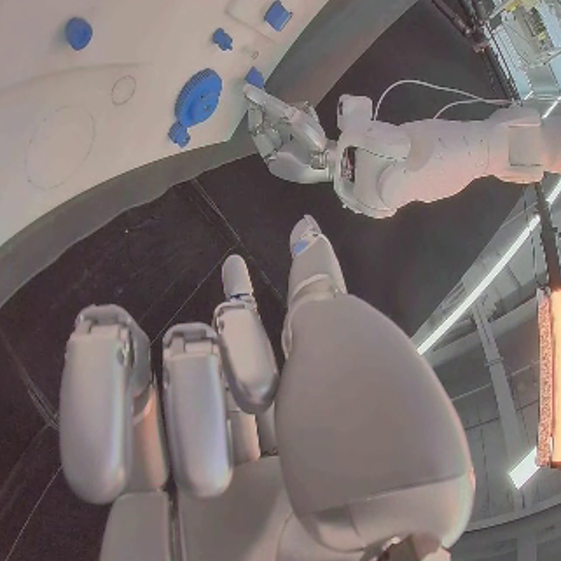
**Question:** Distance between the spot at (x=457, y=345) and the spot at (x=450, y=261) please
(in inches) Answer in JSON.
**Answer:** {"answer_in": 72.4}

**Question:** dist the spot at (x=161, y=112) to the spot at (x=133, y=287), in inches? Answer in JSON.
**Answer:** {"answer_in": 24.5}

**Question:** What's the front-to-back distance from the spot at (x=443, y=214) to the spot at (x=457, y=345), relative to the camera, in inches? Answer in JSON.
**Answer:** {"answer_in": 50.2}

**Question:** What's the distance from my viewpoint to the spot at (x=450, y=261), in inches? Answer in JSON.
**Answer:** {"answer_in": 44.5}

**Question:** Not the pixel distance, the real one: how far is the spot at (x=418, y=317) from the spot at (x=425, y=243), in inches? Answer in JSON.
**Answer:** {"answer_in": 14.1}

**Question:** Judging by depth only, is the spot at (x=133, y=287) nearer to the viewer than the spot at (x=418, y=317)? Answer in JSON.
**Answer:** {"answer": true}

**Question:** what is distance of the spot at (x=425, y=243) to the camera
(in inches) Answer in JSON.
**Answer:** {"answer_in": 43.4}

